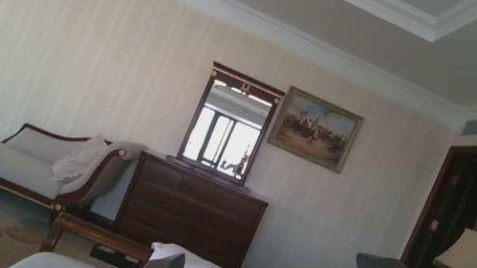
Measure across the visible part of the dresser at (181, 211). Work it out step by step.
Physical span ~ 114.4 cm
Edge pixels: (127, 188), (250, 241)
Span in the image = sqrt((250 - 127)**2 + (241 - 188)**2) = 134 px
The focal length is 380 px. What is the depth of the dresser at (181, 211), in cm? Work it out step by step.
Distance = focal length * physical span / span in the image = 380 * 114.4 / 134 = 324.4 cm
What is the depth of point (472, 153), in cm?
342.0
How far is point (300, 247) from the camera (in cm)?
381.4
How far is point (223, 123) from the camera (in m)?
3.649
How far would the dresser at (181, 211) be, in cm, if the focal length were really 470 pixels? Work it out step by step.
Distance = focal length * physical span / span in the image = 470 * 114.4 / 134 = 401.3 cm
